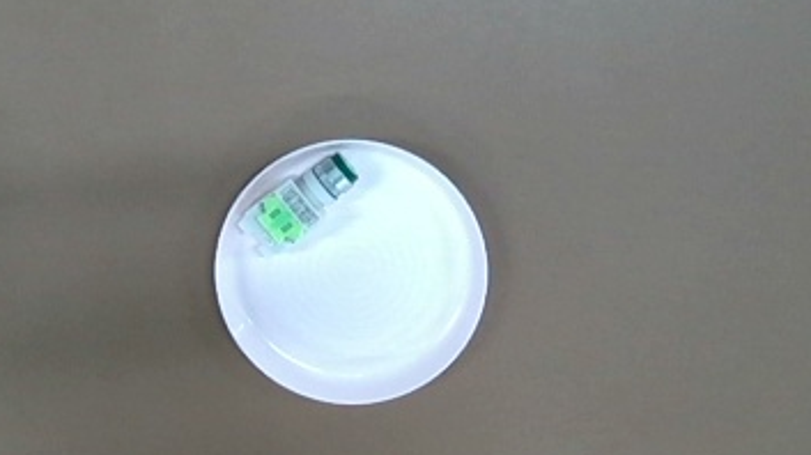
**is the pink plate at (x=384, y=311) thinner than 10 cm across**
no

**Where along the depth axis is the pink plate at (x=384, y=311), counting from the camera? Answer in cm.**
62.1

